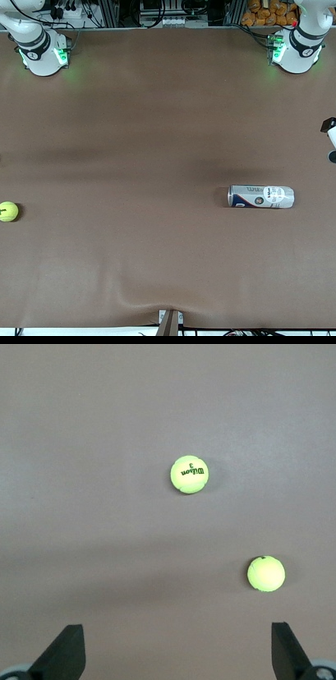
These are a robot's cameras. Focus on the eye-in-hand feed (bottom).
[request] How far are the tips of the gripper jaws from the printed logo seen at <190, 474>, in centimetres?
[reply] About 40.9 cm
